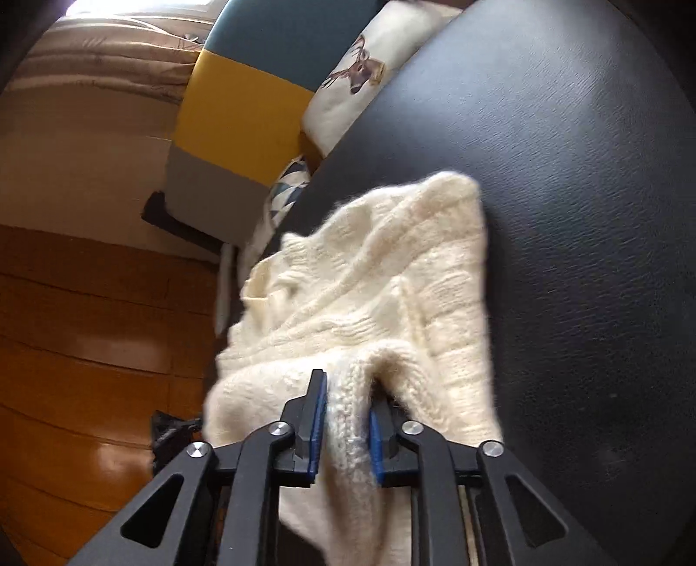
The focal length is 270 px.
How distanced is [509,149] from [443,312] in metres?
0.098

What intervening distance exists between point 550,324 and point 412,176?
0.134m

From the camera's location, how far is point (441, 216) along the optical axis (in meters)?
0.128

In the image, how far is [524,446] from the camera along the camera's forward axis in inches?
3.26

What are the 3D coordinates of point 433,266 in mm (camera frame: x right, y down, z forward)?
(45, -19, 126)

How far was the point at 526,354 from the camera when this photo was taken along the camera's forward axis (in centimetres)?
9.4

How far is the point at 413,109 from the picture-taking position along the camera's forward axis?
17.6 centimetres

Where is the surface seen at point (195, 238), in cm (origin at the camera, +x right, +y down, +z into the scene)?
(-70.9, -31.8, 113.3)

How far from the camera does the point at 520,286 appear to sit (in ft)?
0.332

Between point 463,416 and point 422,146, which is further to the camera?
point 422,146

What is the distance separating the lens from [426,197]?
0.426 feet

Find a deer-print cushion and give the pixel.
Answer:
(360, 65)

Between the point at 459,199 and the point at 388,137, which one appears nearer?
the point at 459,199

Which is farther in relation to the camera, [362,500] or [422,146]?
[422,146]

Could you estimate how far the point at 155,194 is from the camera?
40.97 inches

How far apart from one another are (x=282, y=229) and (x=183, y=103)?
0.711m

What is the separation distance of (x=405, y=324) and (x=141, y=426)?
56.85 inches

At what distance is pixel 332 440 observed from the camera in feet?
0.308
